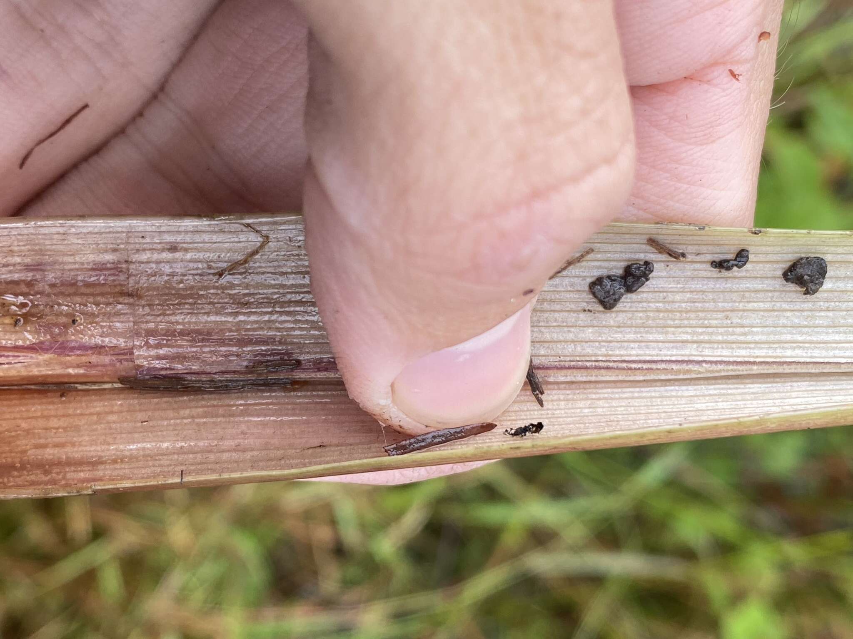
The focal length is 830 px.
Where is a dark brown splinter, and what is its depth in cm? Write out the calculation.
Position in the image: (200, 382)
Edge pixels: (118, 382), (291, 382)
Span in pixels = 291 − 118 = 173 px
Actual span ≈ 1.8 cm
Depth = focal length × actual span ÷ span in pixels = 830 × 1.8 ÷ 173 = 8.6 cm
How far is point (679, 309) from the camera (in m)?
0.090
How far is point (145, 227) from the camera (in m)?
0.087
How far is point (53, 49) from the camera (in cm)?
11.4
